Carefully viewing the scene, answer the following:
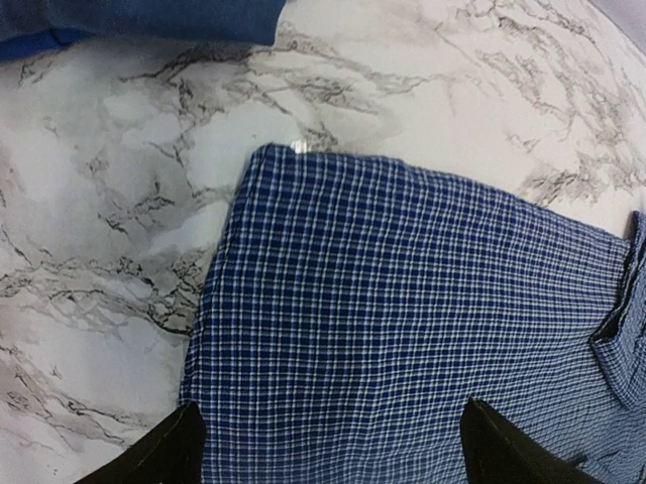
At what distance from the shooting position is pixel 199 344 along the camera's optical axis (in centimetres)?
13.6

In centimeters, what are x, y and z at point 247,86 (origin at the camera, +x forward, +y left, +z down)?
(14.2, 3.8, -7.5)

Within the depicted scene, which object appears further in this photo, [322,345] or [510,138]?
[510,138]

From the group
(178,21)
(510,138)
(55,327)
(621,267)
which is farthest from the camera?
(621,267)

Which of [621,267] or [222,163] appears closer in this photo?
[222,163]

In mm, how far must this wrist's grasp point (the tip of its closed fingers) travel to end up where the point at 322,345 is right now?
59

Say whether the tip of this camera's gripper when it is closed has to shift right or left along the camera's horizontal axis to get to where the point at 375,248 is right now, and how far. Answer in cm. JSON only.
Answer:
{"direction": "right", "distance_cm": 2.1}

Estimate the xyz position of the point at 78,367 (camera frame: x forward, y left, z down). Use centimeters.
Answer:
(12.4, 11.8, 5.6)

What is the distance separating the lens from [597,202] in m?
0.22

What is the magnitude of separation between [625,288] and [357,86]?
282 millimetres

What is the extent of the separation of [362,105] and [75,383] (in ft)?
0.65

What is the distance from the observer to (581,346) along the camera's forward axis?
8.56 inches

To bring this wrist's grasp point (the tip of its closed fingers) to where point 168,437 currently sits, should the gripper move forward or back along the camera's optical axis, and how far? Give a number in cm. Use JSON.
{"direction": "back", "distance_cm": 2.1}

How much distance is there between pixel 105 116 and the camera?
124 millimetres

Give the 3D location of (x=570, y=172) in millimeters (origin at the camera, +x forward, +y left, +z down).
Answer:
(208, -182, -57)

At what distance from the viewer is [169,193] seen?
13.5 centimetres

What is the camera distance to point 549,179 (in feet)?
0.66

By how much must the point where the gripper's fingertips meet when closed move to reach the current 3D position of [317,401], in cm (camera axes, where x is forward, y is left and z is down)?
(5.8, 0.7, 2.0)

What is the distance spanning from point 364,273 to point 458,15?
179 mm

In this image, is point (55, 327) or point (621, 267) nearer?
point (55, 327)

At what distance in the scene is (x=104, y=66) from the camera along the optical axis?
4.78 inches

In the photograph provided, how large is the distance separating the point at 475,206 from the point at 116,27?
18.7 centimetres

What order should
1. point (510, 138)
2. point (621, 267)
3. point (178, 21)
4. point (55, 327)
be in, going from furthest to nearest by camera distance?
point (621, 267)
point (510, 138)
point (55, 327)
point (178, 21)

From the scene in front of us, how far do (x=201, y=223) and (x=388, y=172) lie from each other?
8.8 cm

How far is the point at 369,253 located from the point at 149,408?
0.425ft

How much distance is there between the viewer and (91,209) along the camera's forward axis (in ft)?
0.41

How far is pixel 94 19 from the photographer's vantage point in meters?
0.08
